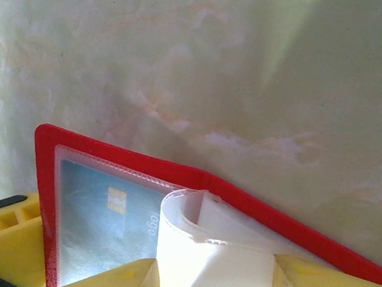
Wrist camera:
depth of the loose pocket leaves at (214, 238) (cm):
10.1
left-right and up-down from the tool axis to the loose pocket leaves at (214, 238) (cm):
0.0 to the right and 0.4 up
